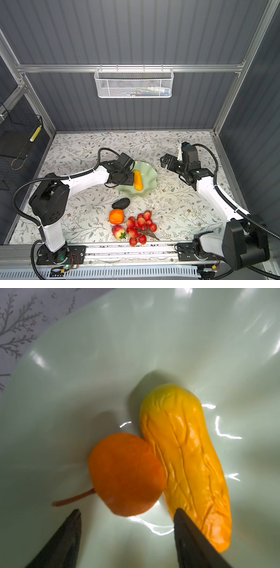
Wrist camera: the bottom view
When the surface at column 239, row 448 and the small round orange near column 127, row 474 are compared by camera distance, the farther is the surface at column 239, row 448.
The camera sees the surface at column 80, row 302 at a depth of 12.0 cm.
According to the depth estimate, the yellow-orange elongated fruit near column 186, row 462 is 10.3 cm from the camera.
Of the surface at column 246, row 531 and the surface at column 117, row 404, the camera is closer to the surface at column 117, row 404.
